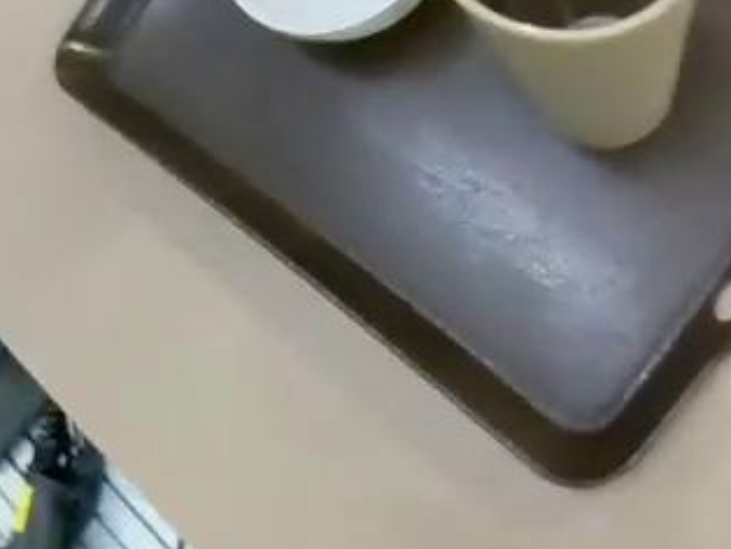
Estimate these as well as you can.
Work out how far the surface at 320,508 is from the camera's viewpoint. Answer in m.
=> 0.412
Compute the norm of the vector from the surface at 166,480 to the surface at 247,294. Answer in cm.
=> 11.2
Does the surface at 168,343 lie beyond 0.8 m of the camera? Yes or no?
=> No
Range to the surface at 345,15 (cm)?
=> 40.1
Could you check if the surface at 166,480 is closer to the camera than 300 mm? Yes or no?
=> No
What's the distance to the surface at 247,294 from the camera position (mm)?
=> 439
